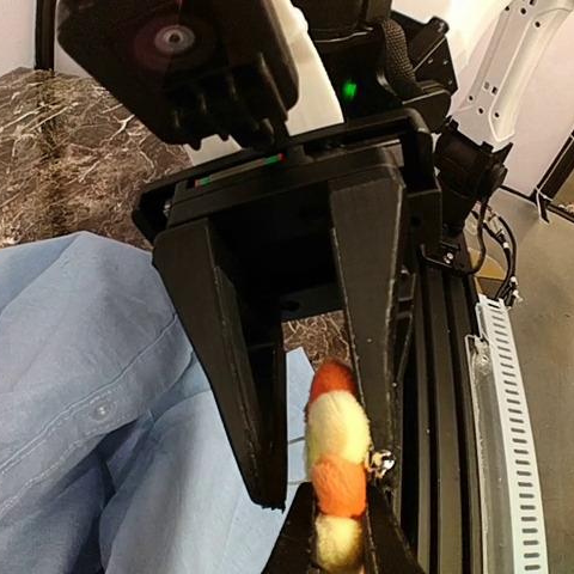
[INFO] end effector aim correction toward the garment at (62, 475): left 12.6 centimeters, then down 5.9 centimeters
[INFO] forward gap from the fingertips along the gripper's pointing direction to the garment: 4.1 centimeters
